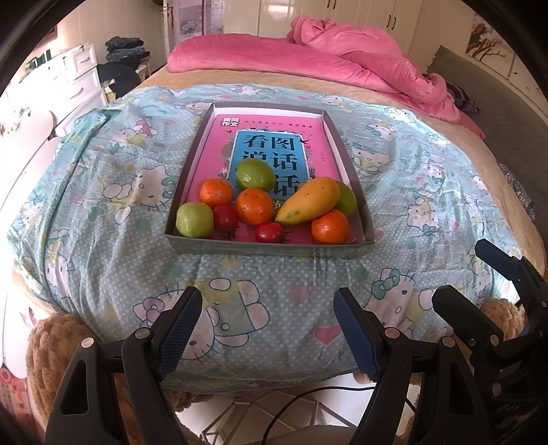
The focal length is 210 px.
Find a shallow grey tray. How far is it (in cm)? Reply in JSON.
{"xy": [197, 246], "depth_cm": 20.6}
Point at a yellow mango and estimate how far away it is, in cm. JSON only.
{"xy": [316, 196], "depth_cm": 20.6}
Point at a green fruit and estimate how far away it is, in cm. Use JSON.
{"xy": [195, 217], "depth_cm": 19.4}
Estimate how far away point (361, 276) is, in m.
0.226
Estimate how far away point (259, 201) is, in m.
0.220
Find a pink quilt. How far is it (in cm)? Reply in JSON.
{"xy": [351, 67], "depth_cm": 60.9}
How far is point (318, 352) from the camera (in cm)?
19.3
